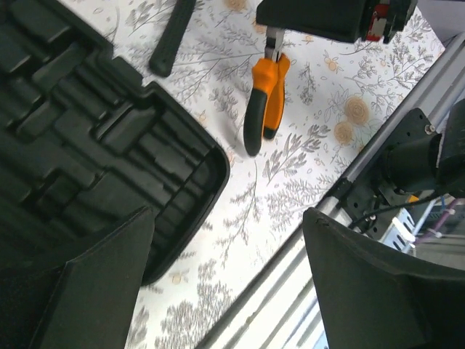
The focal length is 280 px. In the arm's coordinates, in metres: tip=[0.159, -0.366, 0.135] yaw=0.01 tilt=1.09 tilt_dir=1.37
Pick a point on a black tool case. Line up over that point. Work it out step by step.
Black tool case: at (97, 145)
Spot straight below the gripper: (182, 220)
Offset right in the image ≈ -0.072 m
Offset up in the image ≈ 0.058 m
Image right, in the arm's axes = (cos(yaw), sin(yaw)) = (cos(0.01), sin(0.01)) = (1.000, 0.010)
Image up, in the arm's axes = (-sin(yaw), cos(yaw)) = (-0.010, 1.000)
Move = offset right · image right + offset up · image up = -0.072 · (1.000, 0.010) + 0.058 · (-0.010, 1.000) = (-0.073, 0.057) m
Goal = tip + move = (0.159, -0.366) + (-0.073, 0.057) = (0.086, -0.309) m
Length of the move = √((-0.073)² + 0.057²) = 0.093 m
Lined up to begin with (within 0.02 m)? 0.093 ≥ 0.02, so no
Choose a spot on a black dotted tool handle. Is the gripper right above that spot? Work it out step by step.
Black dotted tool handle: at (163, 56)
Spot straight below the gripper: (182, 220)
Offset right in the image ≈ -0.024 m
Offset up in the image ≈ 0.151 m
Image right, in the arm's axes = (cos(yaw), sin(yaw)) = (cos(0.01), sin(0.01)) = (1.000, 0.010)
Image up, in the arm's axes = (-sin(yaw), cos(yaw)) = (-0.010, 1.000)
Move = offset right · image right + offset up · image up = -0.024 · (1.000, 0.010) + 0.151 · (-0.010, 1.000) = (-0.026, 0.151) m
Goal = tip + move = (0.159, -0.366) + (-0.026, 0.151) = (0.133, -0.215) m
Length of the move = √((-0.026)² + 0.151²) = 0.153 m
Lined up (within 0.02 m)? 0.153 ≥ 0.02, so no
